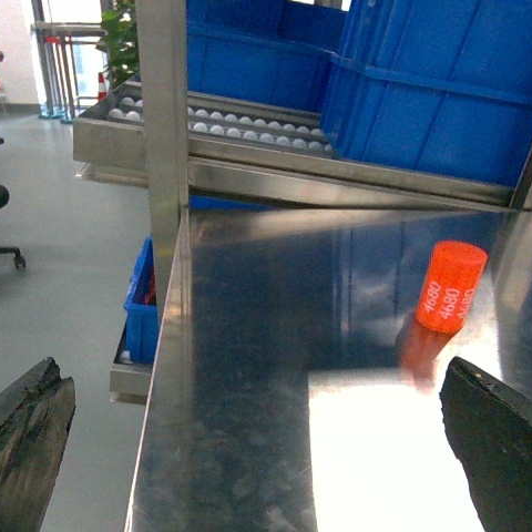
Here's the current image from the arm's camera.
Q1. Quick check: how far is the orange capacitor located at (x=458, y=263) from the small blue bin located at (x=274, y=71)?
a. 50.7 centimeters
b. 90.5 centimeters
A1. b. 90.5 centimeters

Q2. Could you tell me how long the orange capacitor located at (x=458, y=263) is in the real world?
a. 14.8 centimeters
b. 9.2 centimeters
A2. b. 9.2 centimeters

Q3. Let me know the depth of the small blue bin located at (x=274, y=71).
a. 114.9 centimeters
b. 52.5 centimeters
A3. a. 114.9 centimeters

